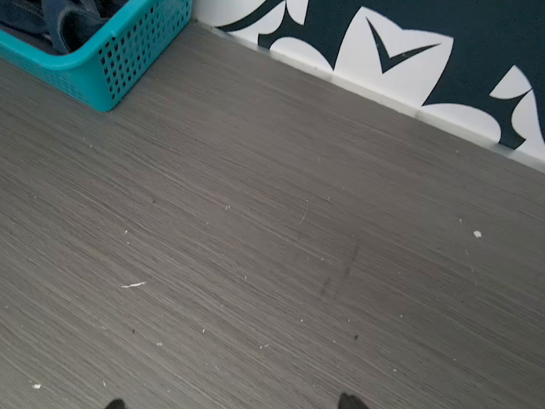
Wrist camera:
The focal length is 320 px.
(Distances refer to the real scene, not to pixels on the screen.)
How far is point (495, 282) located from point (29, 329)? No need to be exact.
~0.46 meters.
Tell me whether point (29, 329) is closer to the camera than point (501, 247).
Yes.
Does point (232, 319) or point (25, 0) sit farther from the camera?
Point (25, 0).
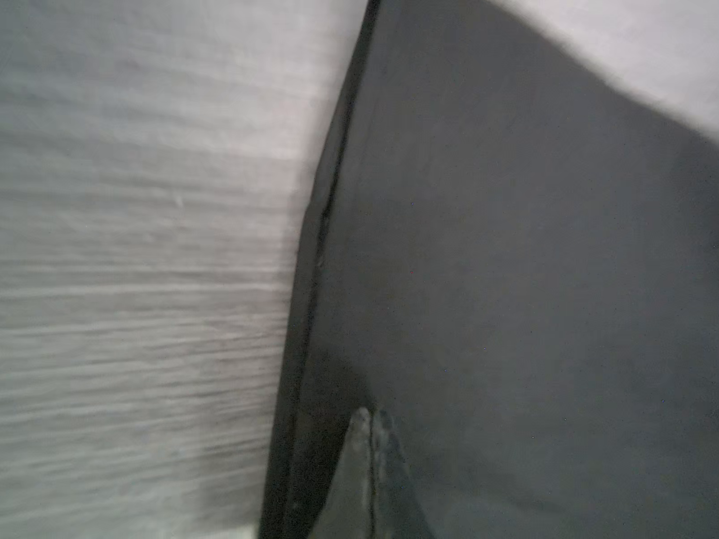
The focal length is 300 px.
How far is point (51, 313) located from point (226, 306)? No need to be exact.
~0.04 meters.
Tell me whether point (65, 159) is closer to the camera than point (597, 377).
Yes.
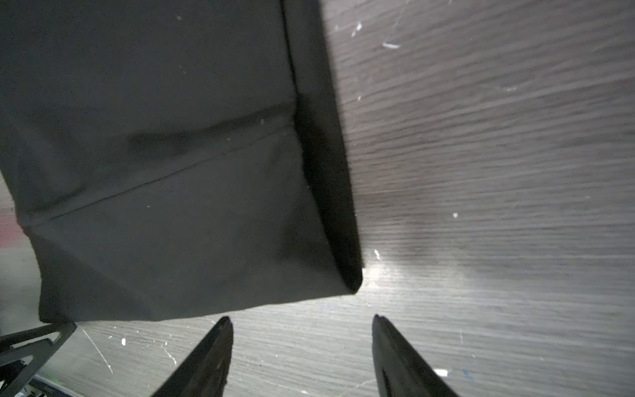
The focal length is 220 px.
How far is point (460, 122) located from point (284, 22)? No need to be exact.
~0.10 meters.
Tell me whether point (460, 122) is closer to the camera than point (123, 208).
Yes.
